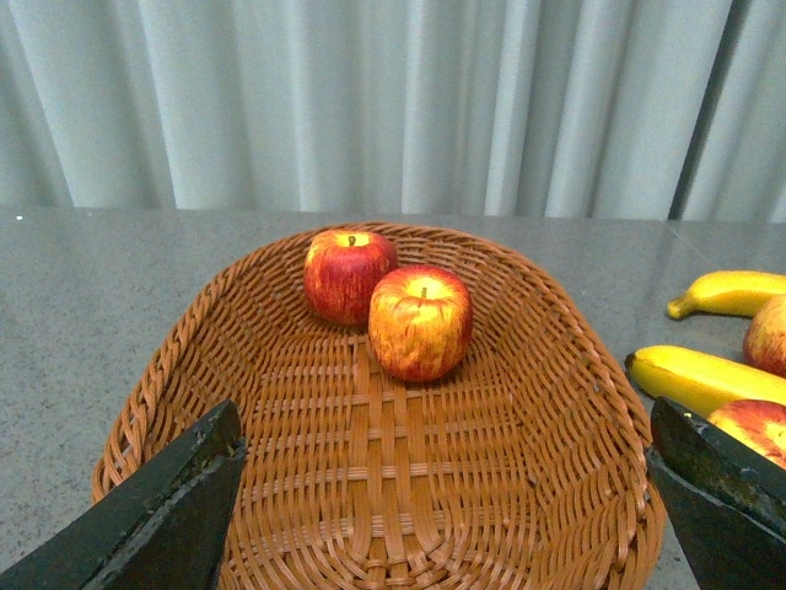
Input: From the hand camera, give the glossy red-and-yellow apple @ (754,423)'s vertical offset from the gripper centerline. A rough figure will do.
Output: 10 cm down
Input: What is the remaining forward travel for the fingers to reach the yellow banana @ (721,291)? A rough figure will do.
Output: 29 cm
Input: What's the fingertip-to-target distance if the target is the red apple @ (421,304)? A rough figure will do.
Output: 19 cm
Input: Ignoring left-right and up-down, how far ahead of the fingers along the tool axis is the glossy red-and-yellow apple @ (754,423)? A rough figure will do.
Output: 10 cm
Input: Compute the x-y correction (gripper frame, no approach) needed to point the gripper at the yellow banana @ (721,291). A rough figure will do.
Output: 28 cm right, 13 cm down
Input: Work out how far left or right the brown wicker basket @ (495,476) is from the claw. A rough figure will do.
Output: 5 cm right
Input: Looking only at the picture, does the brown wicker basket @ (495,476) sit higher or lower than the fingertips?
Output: lower
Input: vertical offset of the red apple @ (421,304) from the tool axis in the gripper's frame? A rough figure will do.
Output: 8 cm down
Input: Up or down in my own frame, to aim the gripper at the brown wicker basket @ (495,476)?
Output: down
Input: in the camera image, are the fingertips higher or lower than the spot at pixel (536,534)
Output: higher
